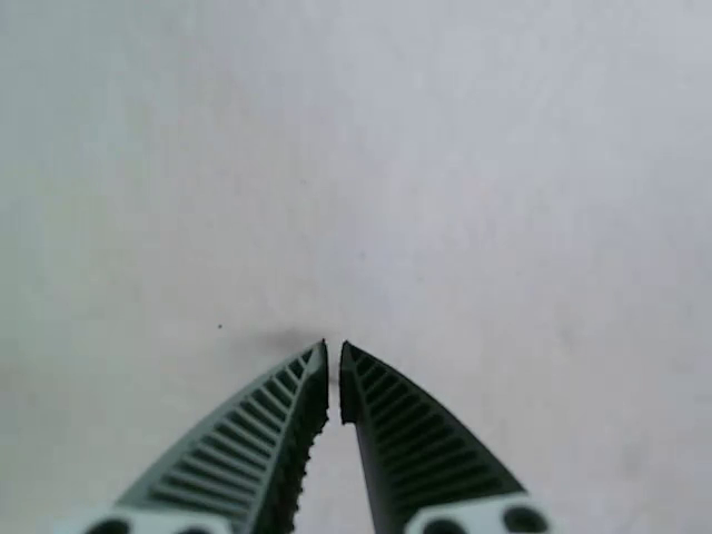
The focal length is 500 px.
Q1. How far does pixel column 358, row 356 lie from the point of view of this shot? Round it.
A1. ~12 centimetres.

Q2. Camera distance of pixel column 504, row 208? Round it.
A2. ~13 centimetres.

Q3. Could you tell me how far apart pixel column 385, row 87 and pixel column 444, row 178 really are? Round it.
A3. ~3 centimetres.

Q4. Now find how far pixel column 76, row 415 is from pixel column 700, row 165. Round it.
A4. ~17 centimetres.

